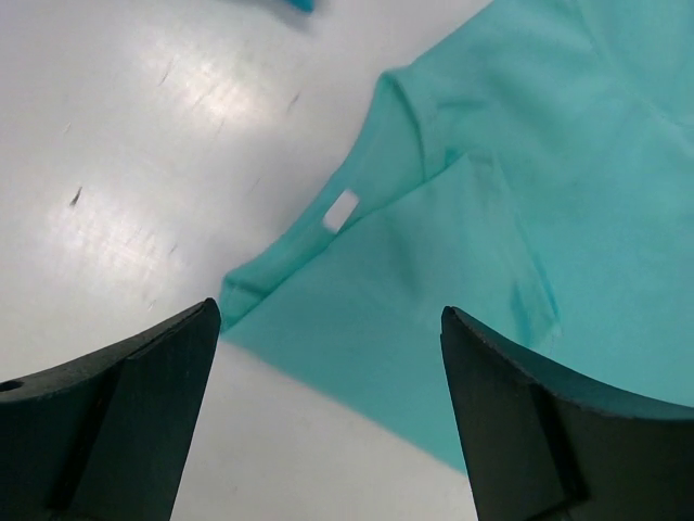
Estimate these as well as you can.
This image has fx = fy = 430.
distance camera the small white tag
Roughly 29.1 centimeters.

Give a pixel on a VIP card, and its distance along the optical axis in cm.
I don't see a VIP card.

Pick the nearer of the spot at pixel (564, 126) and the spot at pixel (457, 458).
The spot at pixel (564, 126).

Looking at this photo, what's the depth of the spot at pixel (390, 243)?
Roughly 30.4 centimeters.

